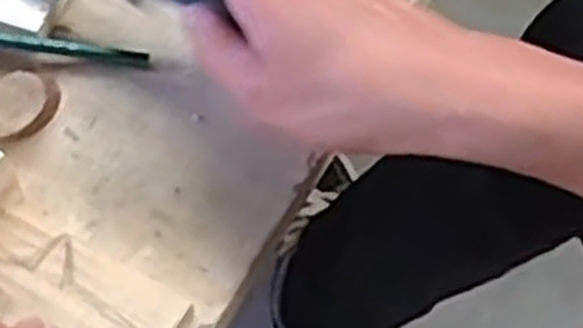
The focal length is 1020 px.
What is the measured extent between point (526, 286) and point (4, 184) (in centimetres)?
81.3

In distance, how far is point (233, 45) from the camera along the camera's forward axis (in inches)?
16.35

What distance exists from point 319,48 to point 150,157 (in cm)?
11.6

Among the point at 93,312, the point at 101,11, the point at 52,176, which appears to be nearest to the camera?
the point at 93,312

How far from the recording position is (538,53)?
39.4 cm

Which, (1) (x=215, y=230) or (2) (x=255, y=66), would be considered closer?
(2) (x=255, y=66)

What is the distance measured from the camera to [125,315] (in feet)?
1.377

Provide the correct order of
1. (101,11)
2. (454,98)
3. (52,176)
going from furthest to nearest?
(101,11)
(52,176)
(454,98)

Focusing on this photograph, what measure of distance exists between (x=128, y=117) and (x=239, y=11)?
0.095 m

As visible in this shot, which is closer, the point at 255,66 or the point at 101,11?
the point at 255,66

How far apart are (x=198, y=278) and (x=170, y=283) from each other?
12 mm

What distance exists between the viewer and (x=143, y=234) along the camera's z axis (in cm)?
45.2

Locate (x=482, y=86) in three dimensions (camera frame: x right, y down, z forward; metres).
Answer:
(0.071, -0.029, 0.378)

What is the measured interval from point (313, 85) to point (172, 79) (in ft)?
0.373

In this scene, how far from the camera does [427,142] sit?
1.255 feet

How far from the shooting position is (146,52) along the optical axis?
1.616 ft

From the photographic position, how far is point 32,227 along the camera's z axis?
1.442ft

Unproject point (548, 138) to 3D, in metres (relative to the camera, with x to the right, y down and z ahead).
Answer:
(0.093, -0.009, 0.368)

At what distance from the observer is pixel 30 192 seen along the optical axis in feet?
1.502

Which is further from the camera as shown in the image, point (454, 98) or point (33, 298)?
point (33, 298)

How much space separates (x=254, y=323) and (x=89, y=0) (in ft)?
2.184

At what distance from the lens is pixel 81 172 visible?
46.5 centimetres

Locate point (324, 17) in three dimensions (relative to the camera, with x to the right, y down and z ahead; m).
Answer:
(0.013, -0.057, 0.395)
